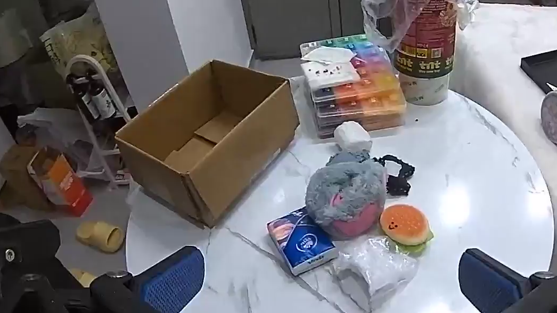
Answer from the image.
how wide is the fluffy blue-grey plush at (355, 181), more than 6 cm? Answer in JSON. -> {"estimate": true}
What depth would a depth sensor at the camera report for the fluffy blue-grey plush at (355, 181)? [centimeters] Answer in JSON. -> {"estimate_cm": 42.8}
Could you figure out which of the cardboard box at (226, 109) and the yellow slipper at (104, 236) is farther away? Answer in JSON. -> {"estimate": "yellow slipper"}
